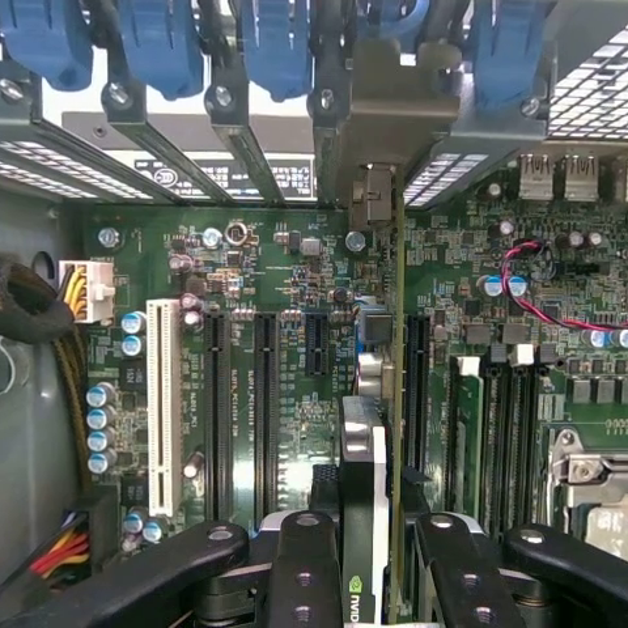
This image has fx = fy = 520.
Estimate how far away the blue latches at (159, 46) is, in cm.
9.0
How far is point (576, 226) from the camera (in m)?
0.213
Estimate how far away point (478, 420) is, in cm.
18.7
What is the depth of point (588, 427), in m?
0.220
